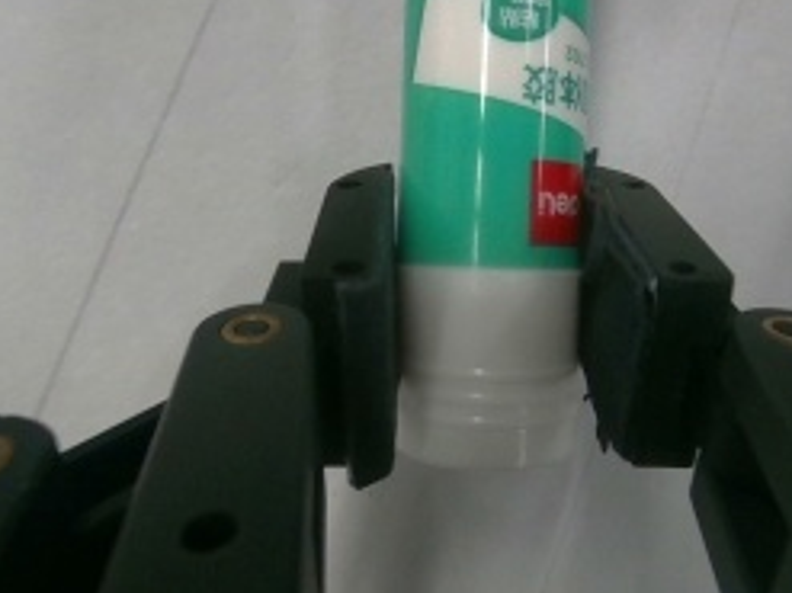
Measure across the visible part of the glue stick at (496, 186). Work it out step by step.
Real span: about 2.1 cm
Edges: (403, 184), (582, 188)
Span in the image = sqrt((582 - 403)^2 + (188 - 184)^2) = 179 px
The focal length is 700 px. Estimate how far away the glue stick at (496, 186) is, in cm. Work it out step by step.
Distance = focal length * real span / span in the image = 700 * 2.1 / 179 = 8.2 cm
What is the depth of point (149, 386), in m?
0.121
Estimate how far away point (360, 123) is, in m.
0.127
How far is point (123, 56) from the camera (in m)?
0.129
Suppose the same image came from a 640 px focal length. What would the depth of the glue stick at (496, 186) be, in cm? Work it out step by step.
Distance = focal length * real span / span in the image = 640 * 2.1 / 179 = 7.5 cm
